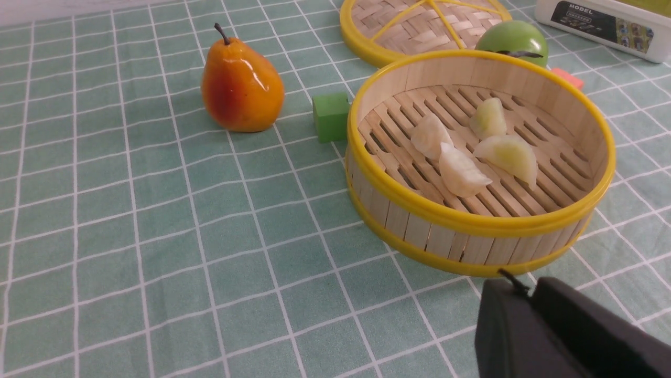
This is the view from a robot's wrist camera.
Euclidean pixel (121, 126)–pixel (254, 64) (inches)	6.4
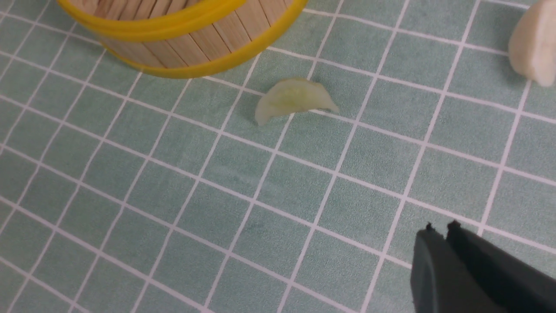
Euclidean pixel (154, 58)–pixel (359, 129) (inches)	6.6
